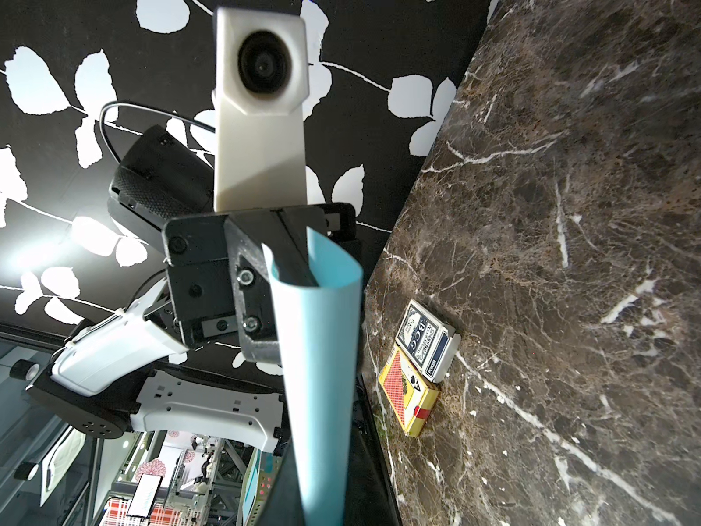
distance camera the point at (112, 319)
Tell me briefly.

27.4 centimeters, roughly.

what is distance of the point at (441, 54) to the camera
Tell me briefly.

57.9 centimeters, roughly.

What is the depth value of the point at (420, 367)? Tell me briefly.

Somewhere near 38.3 centimeters.

For this image, determine the depth of the point at (52, 232). Answer in a sentence.

That's 56.3 centimeters.

What distance separates the point at (35, 292) from the camera? Tell me briefly.

Maybe 59.8 centimeters.

